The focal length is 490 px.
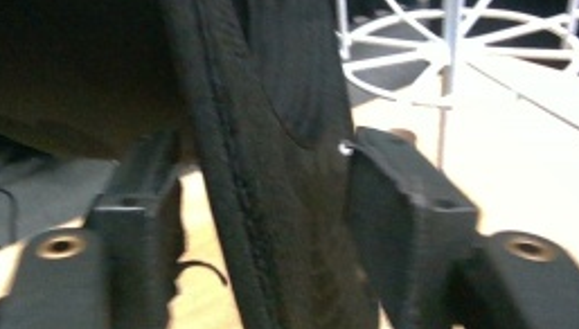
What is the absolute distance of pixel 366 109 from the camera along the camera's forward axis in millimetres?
605

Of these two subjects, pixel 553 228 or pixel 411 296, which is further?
pixel 553 228

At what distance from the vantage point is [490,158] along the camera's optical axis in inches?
19.61

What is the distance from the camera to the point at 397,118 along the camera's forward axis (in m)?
0.579

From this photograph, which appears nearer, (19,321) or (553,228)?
(19,321)

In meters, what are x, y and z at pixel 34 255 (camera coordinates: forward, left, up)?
(0.066, 0.037, -0.013)

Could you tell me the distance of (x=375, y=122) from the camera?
57.4 cm

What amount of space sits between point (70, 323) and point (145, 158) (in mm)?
41

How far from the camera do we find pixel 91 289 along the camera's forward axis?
2.41 inches

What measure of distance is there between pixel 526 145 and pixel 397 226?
0.477m

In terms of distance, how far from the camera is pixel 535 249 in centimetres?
7.8

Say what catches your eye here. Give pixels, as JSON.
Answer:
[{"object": "brim", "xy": [273, 161]}]

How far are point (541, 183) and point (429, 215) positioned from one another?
0.433 meters

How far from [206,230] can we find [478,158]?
27.1cm

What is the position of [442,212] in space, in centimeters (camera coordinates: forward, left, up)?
(7.8, -2.3, -0.7)

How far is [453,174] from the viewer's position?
18.98 inches

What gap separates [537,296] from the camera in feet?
0.221
